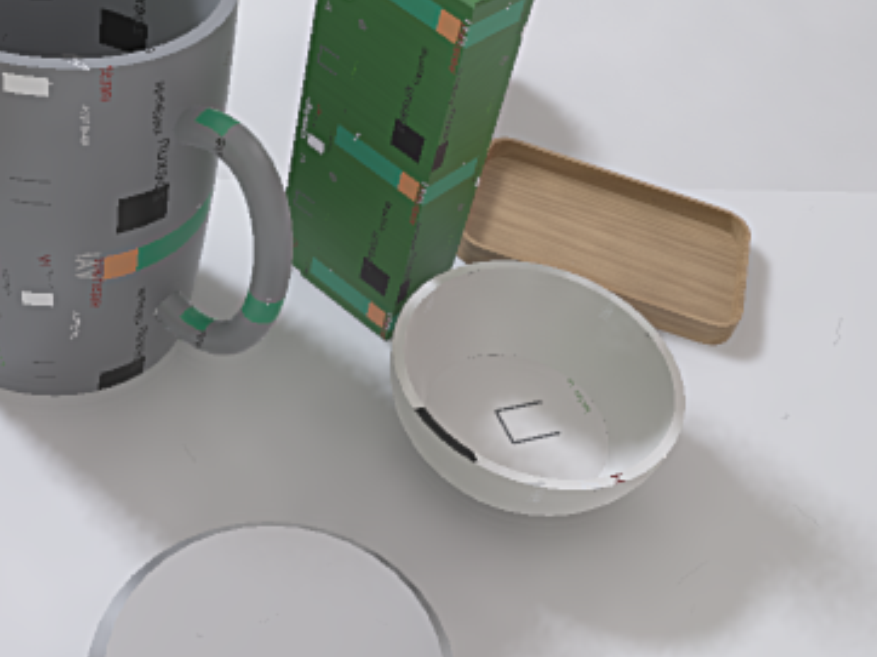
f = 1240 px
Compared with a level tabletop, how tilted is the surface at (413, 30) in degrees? 90 deg
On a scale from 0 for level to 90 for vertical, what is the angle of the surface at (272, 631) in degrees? 0 deg
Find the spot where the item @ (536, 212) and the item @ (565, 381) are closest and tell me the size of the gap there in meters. 0.032 m
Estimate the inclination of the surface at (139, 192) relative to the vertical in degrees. 2 deg
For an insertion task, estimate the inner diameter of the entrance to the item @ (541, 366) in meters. 0.082 m
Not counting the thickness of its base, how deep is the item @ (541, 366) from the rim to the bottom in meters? 0.028 m
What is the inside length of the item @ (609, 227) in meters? 0.102 m
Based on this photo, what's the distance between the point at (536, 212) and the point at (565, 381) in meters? 0.089 m
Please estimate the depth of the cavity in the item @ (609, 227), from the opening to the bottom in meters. 0.008 m
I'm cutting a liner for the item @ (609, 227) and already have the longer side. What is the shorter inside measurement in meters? 0.063 m
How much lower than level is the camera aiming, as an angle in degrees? 45 deg
